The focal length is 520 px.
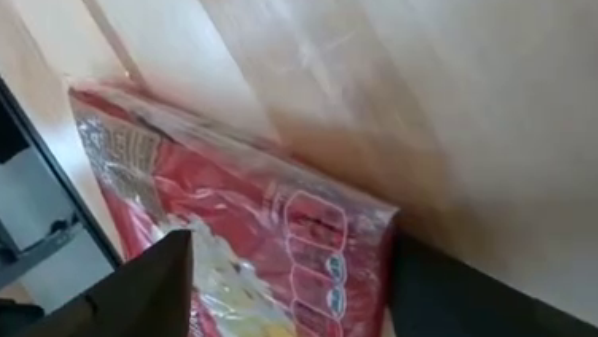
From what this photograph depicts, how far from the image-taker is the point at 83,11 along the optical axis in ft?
0.429

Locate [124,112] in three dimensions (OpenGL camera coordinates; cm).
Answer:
(-4.4, 1.4, -12.6)

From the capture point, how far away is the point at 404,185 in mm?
98

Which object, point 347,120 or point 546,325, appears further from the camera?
point 347,120

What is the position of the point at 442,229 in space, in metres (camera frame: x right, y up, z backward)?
(0.026, -0.011, -0.098)

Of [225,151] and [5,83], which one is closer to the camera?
[225,151]

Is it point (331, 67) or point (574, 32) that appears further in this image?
point (331, 67)

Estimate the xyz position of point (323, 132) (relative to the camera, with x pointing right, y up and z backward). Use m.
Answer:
(0.005, 0.007, -0.103)

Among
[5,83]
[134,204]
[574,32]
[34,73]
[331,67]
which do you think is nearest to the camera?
[574,32]

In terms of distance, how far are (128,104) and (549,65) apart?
3.69 inches

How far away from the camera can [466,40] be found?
0.077m

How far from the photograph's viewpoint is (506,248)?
0.093 meters

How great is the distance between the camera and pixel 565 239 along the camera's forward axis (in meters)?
0.085

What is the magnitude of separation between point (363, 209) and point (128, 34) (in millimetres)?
73

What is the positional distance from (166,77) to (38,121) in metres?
0.091

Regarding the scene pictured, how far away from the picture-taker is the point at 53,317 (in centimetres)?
6.7

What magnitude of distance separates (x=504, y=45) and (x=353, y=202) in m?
0.036

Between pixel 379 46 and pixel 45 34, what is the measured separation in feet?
0.363

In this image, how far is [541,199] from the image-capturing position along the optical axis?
0.084 meters

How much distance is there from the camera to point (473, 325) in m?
0.075

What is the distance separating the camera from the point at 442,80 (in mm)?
83

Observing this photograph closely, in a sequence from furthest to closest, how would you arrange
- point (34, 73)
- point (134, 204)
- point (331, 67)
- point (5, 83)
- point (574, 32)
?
point (5, 83) → point (34, 73) → point (134, 204) → point (331, 67) → point (574, 32)
